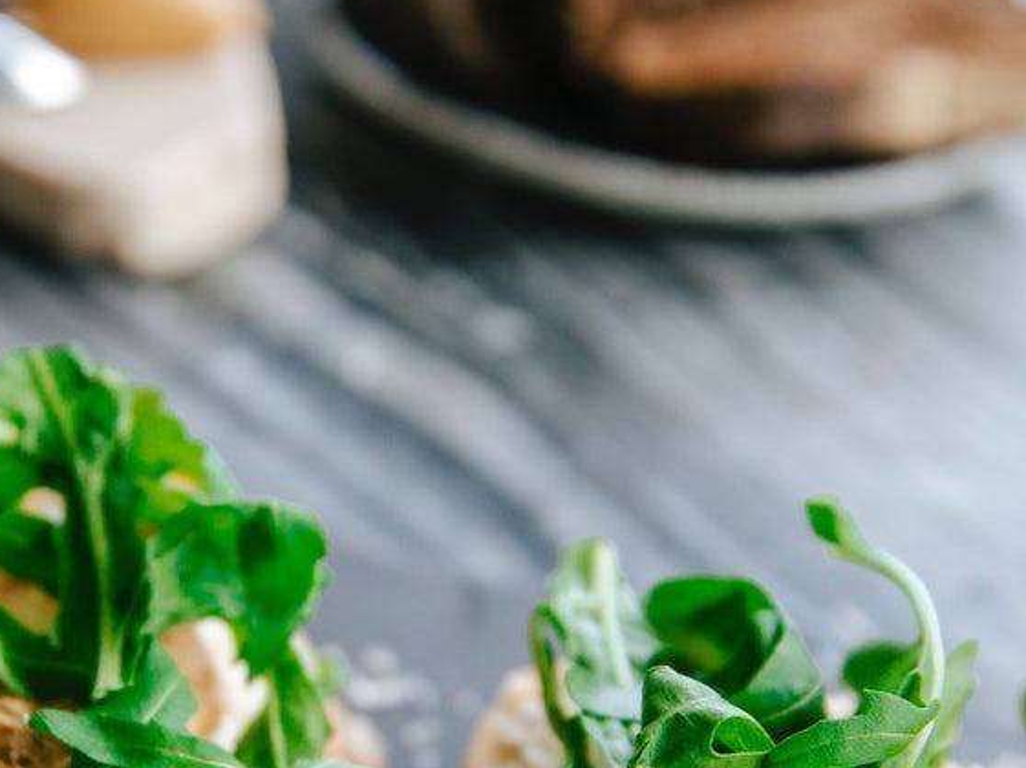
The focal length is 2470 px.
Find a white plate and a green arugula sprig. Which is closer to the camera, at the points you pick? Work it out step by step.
White plate: pixel (641, 174), depth ≈ 53.8 cm
Green arugula sprig: pixel (664, 759), depth ≈ 30.2 cm
Comparison: 30.2 < 53.8
Answer: green arugula sprig
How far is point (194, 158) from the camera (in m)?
0.512
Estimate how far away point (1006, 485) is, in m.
0.495
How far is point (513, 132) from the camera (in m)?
0.545
